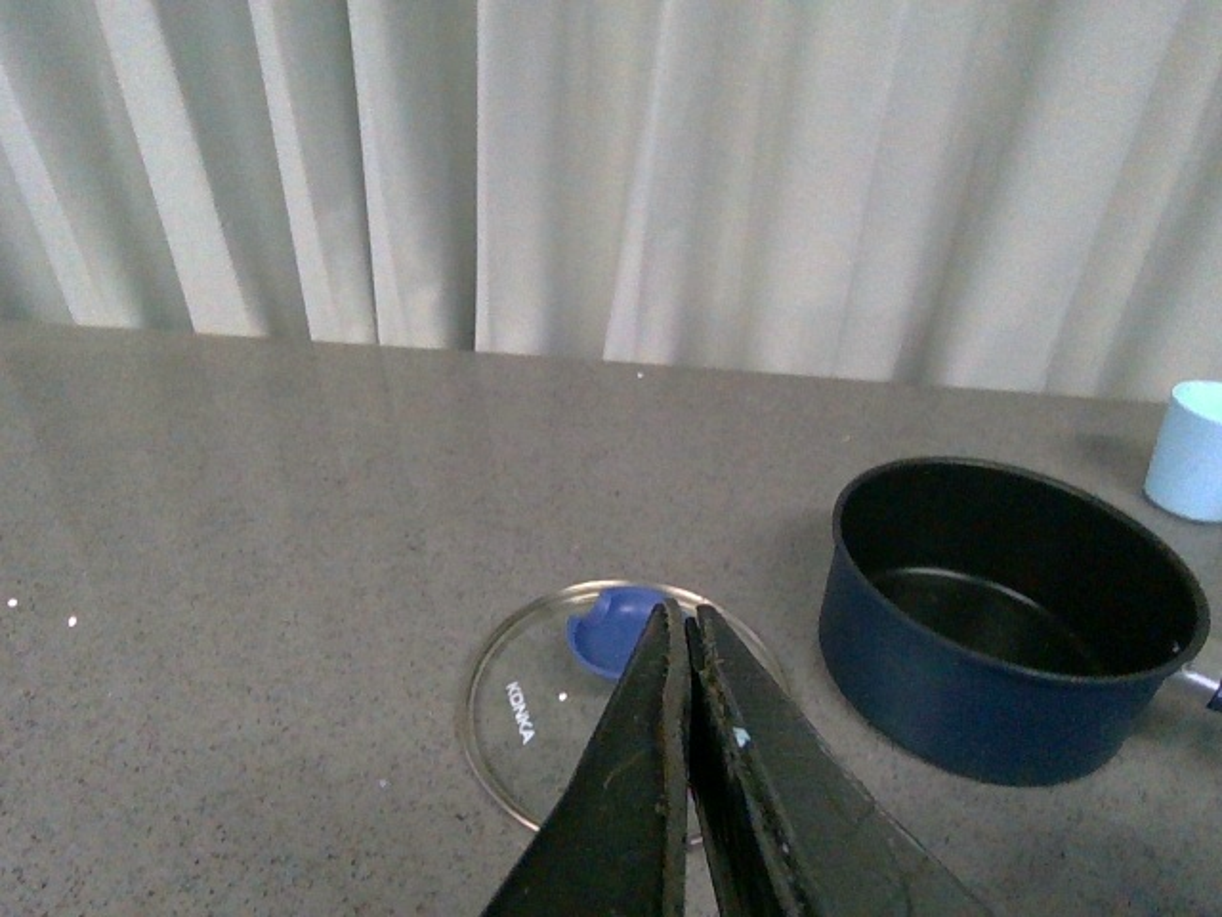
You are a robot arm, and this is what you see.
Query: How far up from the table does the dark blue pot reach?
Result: around 0.08 meters
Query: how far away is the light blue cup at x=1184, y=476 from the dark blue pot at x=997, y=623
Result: around 0.22 meters
